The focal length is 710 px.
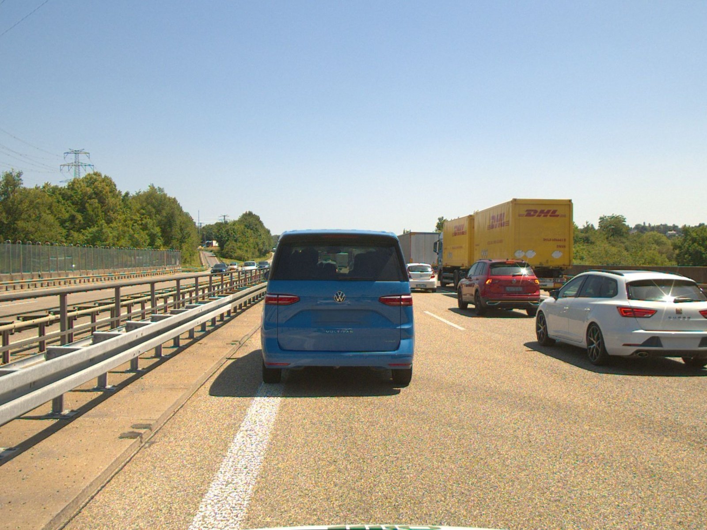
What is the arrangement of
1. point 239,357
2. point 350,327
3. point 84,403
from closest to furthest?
point 84,403 → point 350,327 → point 239,357

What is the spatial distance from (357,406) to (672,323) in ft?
17.3

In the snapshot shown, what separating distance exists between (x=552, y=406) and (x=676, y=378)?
3.04 metres

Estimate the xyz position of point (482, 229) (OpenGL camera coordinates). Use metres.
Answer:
(6.33, 1.69, -34.99)

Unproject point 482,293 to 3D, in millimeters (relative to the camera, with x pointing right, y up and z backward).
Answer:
(3809, -783, -21075)

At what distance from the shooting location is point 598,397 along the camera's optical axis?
8318 millimetres

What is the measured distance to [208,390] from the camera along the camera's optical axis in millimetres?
8373

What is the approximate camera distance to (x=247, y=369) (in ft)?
33.3

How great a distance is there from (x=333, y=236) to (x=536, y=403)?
291cm

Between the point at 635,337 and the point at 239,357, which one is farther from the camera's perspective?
the point at 239,357

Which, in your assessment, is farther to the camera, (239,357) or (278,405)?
(239,357)

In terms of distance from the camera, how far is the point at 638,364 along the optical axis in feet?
34.8

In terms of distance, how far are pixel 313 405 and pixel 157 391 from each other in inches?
67.9

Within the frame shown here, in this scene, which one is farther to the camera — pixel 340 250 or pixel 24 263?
pixel 24 263

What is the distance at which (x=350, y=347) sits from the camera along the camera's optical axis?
8.36 metres

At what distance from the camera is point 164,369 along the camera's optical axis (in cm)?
950

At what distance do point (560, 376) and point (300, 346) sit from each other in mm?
3762

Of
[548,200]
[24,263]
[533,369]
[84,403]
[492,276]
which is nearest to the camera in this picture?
[84,403]

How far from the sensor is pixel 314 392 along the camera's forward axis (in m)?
8.37

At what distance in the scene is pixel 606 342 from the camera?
35.7 ft

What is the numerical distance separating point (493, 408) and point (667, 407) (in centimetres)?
191

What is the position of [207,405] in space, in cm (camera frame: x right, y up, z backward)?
(-153, -140, -746)

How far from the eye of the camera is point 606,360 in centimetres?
1094
